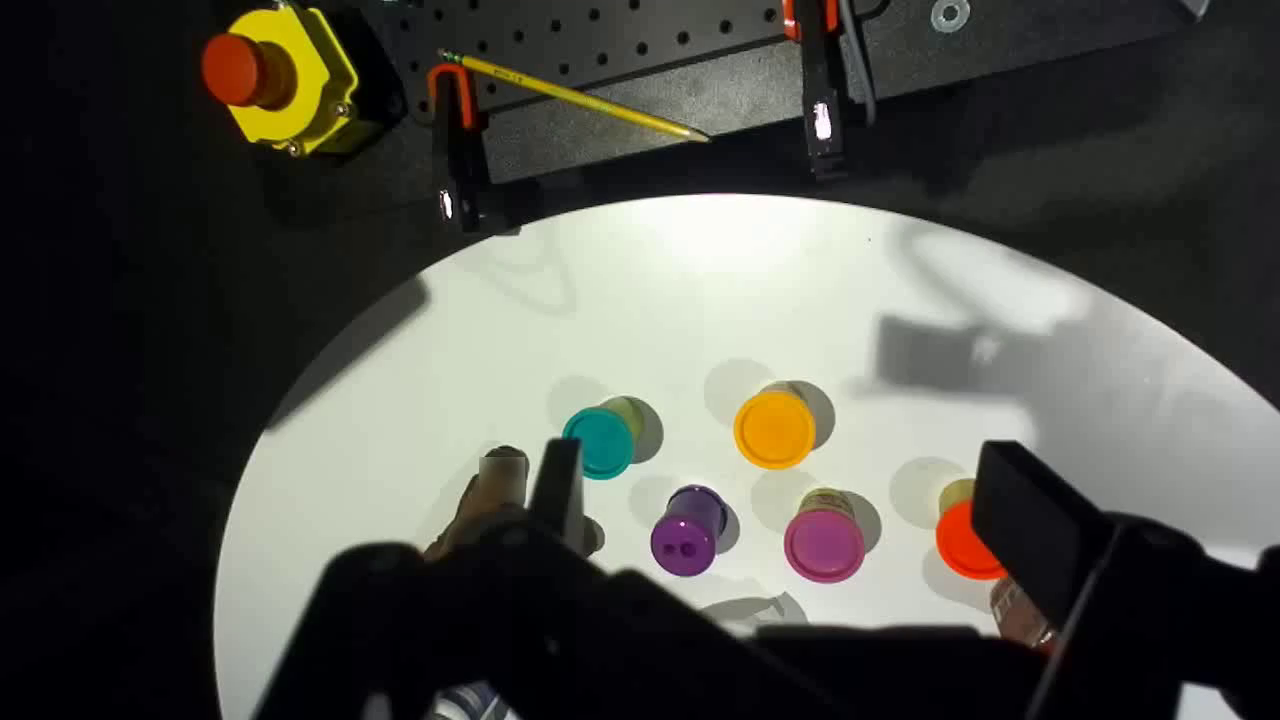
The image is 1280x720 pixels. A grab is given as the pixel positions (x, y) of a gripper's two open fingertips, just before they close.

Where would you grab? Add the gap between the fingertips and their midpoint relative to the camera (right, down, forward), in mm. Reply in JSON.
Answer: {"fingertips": [[773, 520], [880, 537]], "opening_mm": 72, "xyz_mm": [124, 113, 502]}

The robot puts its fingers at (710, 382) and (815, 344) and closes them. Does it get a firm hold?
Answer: No

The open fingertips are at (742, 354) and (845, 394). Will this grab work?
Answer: No

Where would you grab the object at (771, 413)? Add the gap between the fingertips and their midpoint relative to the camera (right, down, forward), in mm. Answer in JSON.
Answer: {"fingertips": [[727, 399], [830, 435]], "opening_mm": 72, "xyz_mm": [90, 36, 493]}

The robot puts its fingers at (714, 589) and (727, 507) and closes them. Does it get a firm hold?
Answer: No

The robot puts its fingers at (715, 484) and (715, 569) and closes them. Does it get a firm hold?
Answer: Yes

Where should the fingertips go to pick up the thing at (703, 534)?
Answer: [[651, 505], [733, 547]]

